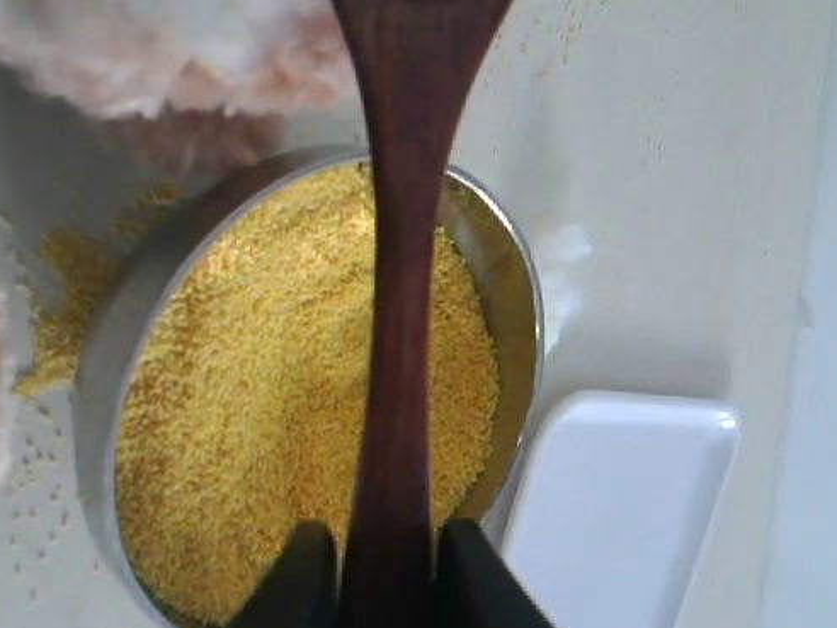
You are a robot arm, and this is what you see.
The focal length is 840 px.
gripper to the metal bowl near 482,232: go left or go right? I'd say right.
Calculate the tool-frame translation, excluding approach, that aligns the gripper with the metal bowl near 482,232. Go 2.9 cm right and 2.2 cm up.
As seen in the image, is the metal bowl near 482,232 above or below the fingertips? The metal bowl near 482,232 appears above the fingertips in the image.
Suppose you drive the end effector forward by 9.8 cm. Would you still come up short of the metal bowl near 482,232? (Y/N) Y.
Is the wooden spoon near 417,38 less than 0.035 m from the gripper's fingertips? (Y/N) N.
